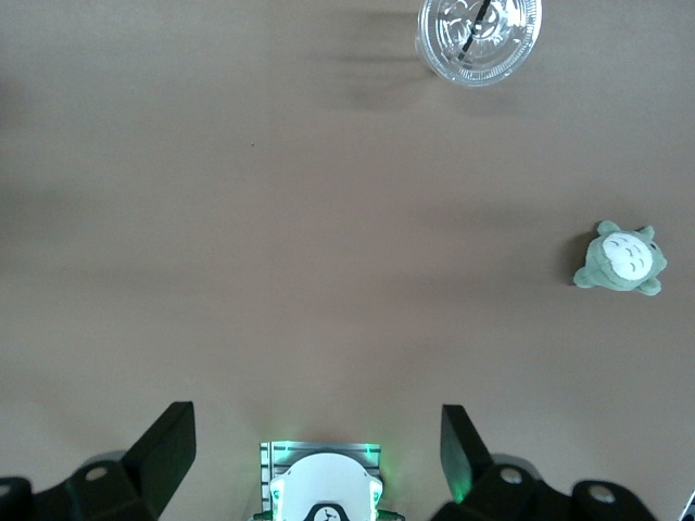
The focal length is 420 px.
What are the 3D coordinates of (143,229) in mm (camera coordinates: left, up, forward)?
(267, 42, 541)

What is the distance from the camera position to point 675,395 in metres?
0.665

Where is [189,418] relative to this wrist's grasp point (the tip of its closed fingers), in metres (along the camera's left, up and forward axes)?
(0.045, 0.006, -0.019)

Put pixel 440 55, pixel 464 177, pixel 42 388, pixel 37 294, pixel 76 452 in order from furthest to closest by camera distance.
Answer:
pixel 76 452
pixel 42 388
pixel 37 294
pixel 464 177
pixel 440 55

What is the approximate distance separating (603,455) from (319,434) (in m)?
0.483

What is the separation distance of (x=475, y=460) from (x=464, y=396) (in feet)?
1.910

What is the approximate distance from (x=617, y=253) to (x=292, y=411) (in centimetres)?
50.6

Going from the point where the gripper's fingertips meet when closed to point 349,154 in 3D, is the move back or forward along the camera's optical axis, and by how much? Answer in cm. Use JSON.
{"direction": "forward", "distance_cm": 35.0}

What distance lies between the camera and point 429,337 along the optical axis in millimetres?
613

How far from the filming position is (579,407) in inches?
26.36

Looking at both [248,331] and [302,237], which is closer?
[302,237]

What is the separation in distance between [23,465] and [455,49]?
869mm

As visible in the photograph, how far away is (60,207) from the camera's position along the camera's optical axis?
0.527 meters

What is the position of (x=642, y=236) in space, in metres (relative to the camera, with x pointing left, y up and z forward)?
(-0.374, 0.034, 0.533)

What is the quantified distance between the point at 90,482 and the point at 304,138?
45.1 cm

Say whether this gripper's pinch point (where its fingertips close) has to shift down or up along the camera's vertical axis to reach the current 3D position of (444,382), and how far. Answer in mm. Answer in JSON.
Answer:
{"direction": "down", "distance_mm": 125}

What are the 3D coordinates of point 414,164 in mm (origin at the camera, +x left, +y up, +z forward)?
(-79, 121, 521)

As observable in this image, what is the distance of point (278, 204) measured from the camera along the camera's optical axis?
534 millimetres

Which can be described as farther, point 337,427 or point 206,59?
point 337,427

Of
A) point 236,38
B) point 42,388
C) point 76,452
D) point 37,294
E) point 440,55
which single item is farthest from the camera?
point 76,452

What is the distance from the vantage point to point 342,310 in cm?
59.3

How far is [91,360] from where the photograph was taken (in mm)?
612

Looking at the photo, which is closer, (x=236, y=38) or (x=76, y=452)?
(x=236, y=38)

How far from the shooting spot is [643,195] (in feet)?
1.782

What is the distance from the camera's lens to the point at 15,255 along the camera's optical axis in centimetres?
54.8

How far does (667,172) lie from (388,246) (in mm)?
369

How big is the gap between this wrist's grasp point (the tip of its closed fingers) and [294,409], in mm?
526
